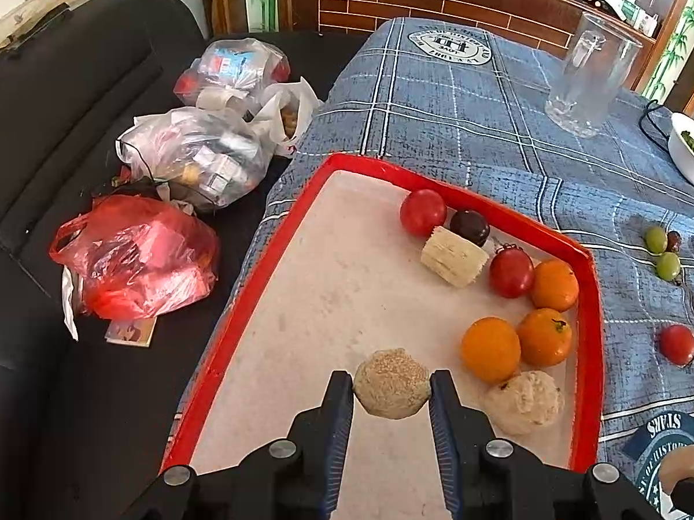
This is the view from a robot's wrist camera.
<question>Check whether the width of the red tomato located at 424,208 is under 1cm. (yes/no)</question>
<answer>No</answer>
